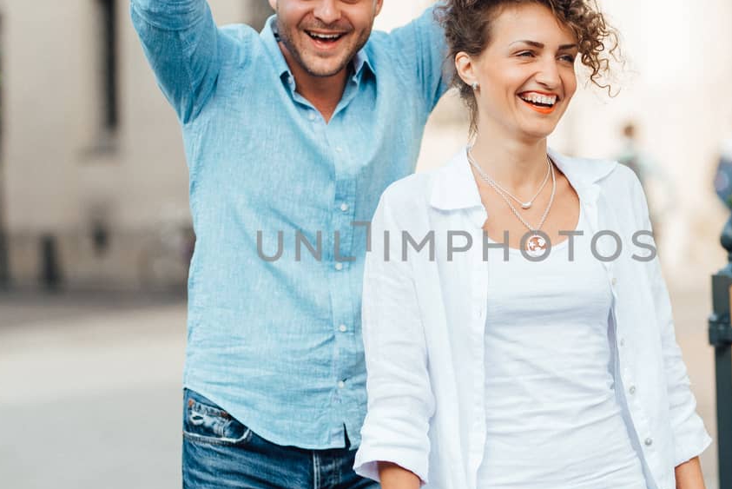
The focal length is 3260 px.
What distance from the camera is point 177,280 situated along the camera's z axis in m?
45.4

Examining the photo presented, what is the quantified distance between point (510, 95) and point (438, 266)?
309 mm

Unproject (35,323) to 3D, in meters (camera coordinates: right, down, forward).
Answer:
(-3.87, 0.92, 38.24)

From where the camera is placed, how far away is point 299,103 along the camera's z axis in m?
6.23

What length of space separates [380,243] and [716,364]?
2.87 meters

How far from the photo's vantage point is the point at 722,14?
1368 inches

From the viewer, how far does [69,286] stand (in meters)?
51.2

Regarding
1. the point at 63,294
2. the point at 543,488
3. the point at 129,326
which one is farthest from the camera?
the point at 63,294

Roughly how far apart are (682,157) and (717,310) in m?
27.5

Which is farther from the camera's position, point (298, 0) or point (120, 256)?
point (120, 256)

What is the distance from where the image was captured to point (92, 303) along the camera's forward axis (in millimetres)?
43364

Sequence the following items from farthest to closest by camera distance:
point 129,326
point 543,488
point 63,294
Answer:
point 63,294
point 129,326
point 543,488

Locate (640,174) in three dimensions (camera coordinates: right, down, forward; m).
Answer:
(2.88, -0.74, 34.09)

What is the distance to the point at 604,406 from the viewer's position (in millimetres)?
5410

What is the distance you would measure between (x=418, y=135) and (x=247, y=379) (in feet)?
2.76

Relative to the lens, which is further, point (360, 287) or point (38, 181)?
point (38, 181)

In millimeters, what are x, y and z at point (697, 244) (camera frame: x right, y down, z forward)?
(3608, 0, 35354)

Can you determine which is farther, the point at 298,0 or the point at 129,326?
the point at 129,326

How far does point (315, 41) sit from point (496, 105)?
0.74 meters

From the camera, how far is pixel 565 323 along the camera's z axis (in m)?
5.40

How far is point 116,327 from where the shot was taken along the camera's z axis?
3549 centimetres

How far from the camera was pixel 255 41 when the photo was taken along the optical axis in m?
6.27

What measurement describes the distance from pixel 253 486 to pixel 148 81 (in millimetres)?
42138
